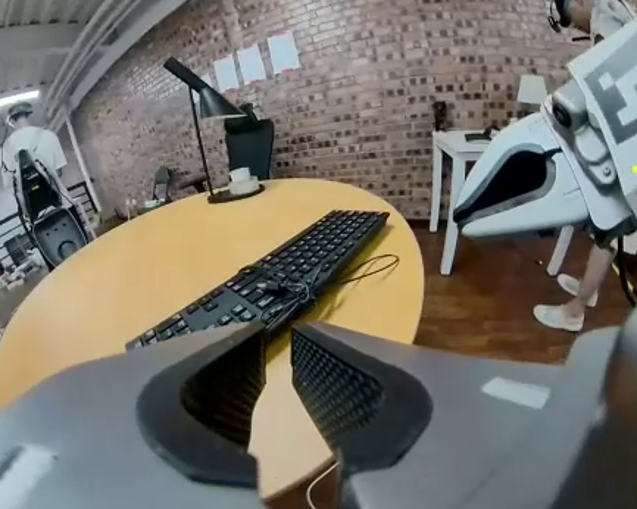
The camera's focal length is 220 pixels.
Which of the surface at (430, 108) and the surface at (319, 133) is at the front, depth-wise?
The surface at (430, 108).
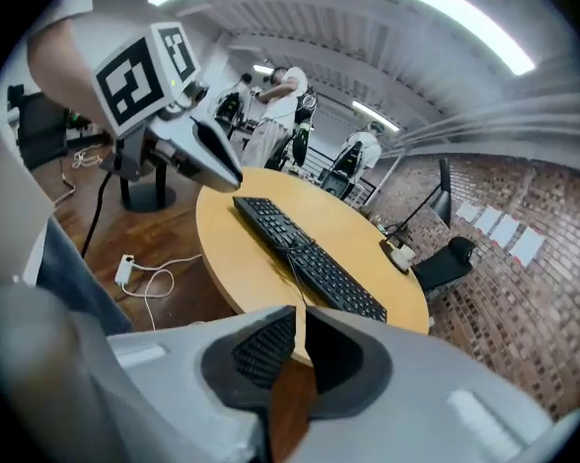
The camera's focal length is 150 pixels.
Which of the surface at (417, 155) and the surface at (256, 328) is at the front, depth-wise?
The surface at (256, 328).
